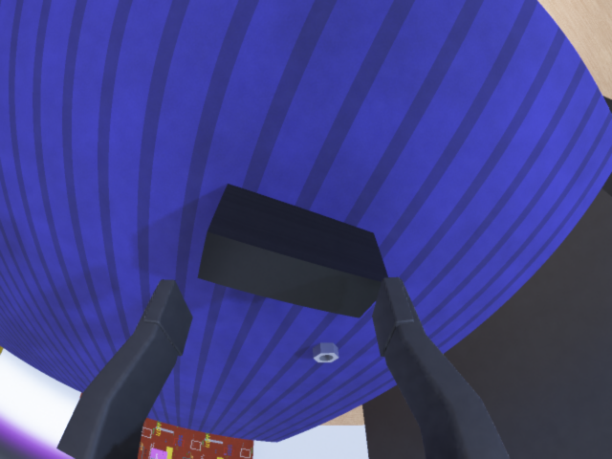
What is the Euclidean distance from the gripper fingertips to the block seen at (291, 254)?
Around 1.9 cm.

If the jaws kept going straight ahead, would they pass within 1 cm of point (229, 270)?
Nope.

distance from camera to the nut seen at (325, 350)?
Around 21.2 cm.

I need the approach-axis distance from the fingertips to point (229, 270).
Around 1.1 cm.

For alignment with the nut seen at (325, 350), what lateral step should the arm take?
Right 2.8 cm.

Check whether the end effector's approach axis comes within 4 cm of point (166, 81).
Nope.

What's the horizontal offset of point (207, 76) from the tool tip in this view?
Left 2.8 cm.

